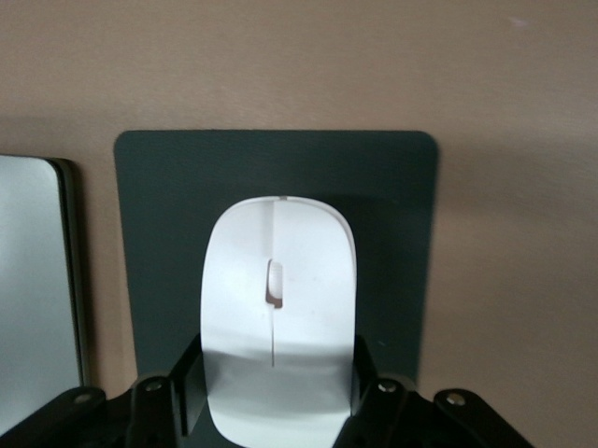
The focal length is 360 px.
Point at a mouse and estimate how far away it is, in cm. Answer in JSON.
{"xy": [277, 307], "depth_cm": 13.7}
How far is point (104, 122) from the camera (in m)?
0.186
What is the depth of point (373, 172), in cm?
16.8
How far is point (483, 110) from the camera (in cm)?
15.6
